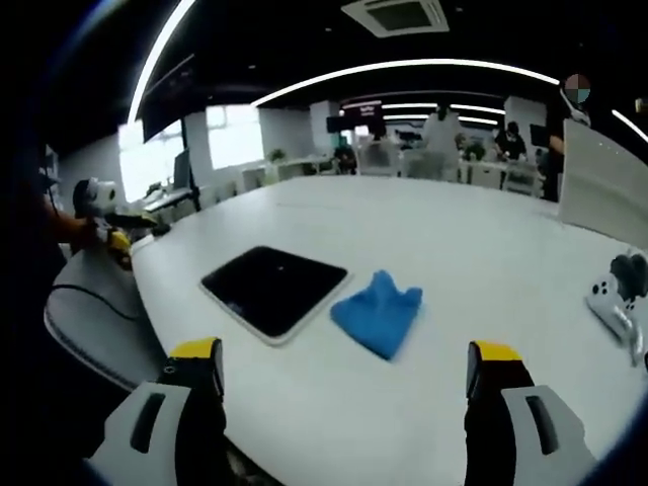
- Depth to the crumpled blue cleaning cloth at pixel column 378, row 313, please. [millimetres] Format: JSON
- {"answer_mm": 232}
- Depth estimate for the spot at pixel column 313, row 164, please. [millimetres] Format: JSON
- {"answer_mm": 4597}
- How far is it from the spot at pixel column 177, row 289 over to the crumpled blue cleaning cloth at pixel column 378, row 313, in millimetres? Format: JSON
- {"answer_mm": 360}
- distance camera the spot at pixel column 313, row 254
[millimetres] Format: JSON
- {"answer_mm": 395}
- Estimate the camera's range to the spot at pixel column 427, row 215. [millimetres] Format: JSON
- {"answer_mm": 531}
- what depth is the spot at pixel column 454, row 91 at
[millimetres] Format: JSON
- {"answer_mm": 3940}
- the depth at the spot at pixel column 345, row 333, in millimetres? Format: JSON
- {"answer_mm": 224}
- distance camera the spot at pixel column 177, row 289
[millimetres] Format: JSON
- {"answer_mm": 321}
